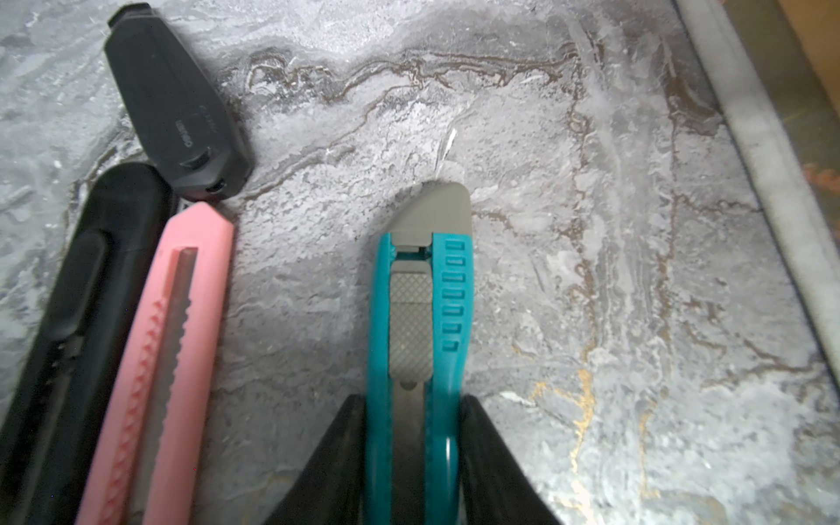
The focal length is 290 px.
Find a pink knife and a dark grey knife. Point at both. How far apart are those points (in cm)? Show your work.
Pink knife: at (169, 354), depth ≈ 9.5 cm
Dark grey knife: at (176, 104), depth ≈ 12.1 cm
Offset across the image ≈ 9.0 cm
Depth offset = 12.1 - 9.5 = 2.6 cm
Straight-line distance = sqrt(offset across the image^2 + depth offset^2) = sqrt(9.0^2 + 2.6^2) = 9.4 cm
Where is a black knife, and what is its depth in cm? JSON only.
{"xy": [77, 340], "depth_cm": 9.0}
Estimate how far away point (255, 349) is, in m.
0.10
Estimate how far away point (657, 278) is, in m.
0.10
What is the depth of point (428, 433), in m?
0.08
